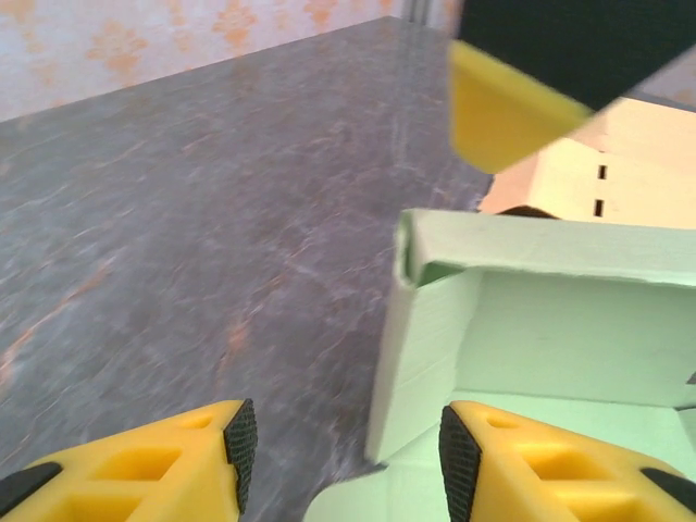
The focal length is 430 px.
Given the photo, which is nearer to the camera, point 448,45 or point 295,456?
point 295,456

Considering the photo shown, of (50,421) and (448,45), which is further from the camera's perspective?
(448,45)

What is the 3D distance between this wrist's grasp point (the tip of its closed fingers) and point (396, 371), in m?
0.051

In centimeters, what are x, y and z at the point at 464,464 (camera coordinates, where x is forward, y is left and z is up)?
(7.7, -2.2, -3.7)

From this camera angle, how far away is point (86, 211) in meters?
0.301

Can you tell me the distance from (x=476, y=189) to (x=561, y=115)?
0.849 ft

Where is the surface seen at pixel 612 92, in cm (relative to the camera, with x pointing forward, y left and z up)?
(8.7, -5.5, 3.5)

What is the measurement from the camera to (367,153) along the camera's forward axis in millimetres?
375

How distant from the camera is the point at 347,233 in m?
0.298

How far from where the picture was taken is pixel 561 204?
28.3 cm

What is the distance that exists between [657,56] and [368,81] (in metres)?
0.447

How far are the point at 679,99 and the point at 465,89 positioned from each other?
592 millimetres

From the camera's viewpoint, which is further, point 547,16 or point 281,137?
point 281,137

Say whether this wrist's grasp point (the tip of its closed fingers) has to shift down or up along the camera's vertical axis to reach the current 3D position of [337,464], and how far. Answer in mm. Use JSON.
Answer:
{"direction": "down", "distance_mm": 54}

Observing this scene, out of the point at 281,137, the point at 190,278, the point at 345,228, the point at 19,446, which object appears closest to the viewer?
the point at 19,446

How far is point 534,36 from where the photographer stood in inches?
3.47

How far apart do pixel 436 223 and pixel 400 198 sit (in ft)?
0.634

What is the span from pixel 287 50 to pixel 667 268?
0.541 m

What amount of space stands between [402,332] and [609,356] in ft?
0.381

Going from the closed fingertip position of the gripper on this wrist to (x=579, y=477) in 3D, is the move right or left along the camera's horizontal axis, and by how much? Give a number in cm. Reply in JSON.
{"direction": "right", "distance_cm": 3.6}

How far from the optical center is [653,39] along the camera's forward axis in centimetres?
8.0

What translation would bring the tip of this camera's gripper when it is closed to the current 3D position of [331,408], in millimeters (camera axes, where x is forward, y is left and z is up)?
(111, 7, -35)

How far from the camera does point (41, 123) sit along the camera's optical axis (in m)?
0.389

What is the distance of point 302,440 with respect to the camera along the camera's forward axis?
0.193 m

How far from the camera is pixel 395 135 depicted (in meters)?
0.403

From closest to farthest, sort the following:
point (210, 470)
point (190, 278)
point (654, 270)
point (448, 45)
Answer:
point (210, 470) < point (654, 270) < point (190, 278) < point (448, 45)

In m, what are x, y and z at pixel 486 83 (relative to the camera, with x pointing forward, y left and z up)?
(0.098, -0.033, 0.041)
